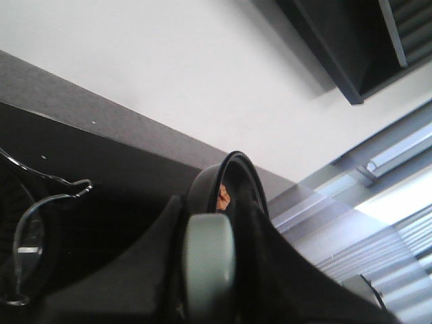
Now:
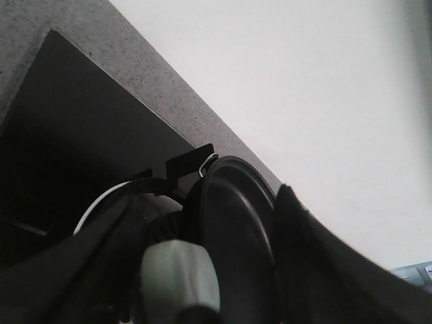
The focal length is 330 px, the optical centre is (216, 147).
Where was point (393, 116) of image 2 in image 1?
[214, 22]
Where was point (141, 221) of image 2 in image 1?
on the gripper
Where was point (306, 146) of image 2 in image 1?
[155, 78]
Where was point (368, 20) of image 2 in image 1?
out of view
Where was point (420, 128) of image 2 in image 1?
[247, 28]
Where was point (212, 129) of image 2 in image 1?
[33, 83]
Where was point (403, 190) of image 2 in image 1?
[271, 94]
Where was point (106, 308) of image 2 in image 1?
on the gripper
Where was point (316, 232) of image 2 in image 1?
on the gripper
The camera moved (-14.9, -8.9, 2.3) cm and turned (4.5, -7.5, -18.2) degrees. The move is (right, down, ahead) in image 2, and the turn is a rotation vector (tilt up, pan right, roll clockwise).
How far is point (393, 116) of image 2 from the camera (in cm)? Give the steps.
Match in image 1: (214, 22)
Lens distortion: small
With the camera's turn undone = (214, 22) rotated by (-4.5, 7.5, 18.2) degrees = (291, 61)
Parallax in x = 291 - 393 = -102 px
Pixels from centre = 291 - 216 = 75 px
Depth = (focal length · move right - pixels from centre · move ahead) / parallax = (330 · (-14.9) - 75 · 2.3) / (-102) = (-4917 - 172.5) / (-102) = -5089.5 / (-102) = 49.9 cm
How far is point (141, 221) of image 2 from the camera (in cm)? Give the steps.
Match in image 1: it moves with the camera, so can't triangulate
Depth ≈ 11.5 cm
